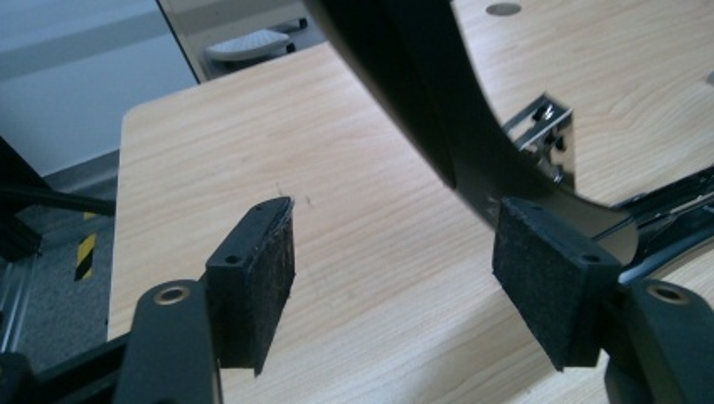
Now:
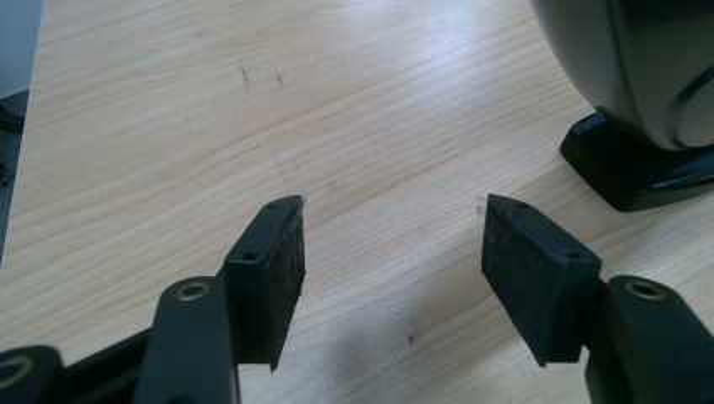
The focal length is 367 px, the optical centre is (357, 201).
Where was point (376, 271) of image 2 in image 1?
[384, 363]
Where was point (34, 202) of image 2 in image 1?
[126, 302]
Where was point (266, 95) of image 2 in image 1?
[299, 214]
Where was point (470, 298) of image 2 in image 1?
[452, 385]
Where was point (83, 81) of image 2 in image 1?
[157, 199]
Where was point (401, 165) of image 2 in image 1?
[402, 277]
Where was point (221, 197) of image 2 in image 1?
hidden
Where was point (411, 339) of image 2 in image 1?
out of view
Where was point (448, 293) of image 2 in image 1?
[436, 380]
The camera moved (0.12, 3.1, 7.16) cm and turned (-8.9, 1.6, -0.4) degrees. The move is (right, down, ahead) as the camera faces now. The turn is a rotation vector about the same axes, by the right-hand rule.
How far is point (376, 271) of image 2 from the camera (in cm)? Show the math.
Same point in image 1: (384, 363)
Lens distortion: small
Corrected for the turn = (384, 363) rotated by (8.9, -1.6, 0.4) degrees = (372, 299)
Shift in y = 299 - 271 = 28 px
Pixels from centre = 299 - 201 = 98 px
Depth = (focal length · move down - pixels from centre · move ahead) / shift = (367 · 3.1 - 98 · 7.16) / 28 = (1137.7 - 701.68) / 28 = 436.02 / 28 = 15.6 cm
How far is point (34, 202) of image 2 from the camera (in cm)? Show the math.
Same point in image 1: (126, 302)
Lens distortion: small
Corrected for the turn = (126, 302) rotated by (8.9, -1.6, 0.4) degrees = (118, 242)
Shift in x = 118 - 34 = 84 px
Pixels from centre = 118 - 357 = -239 px
Depth = (focal length · move right - pixels from centre · move ahead) / shift = (367 · 0.12 - (-239) · 7.16) / 84 = (44.04 - (-1711.24)) / 84 = 1755.28 / 84 = 20.9 cm
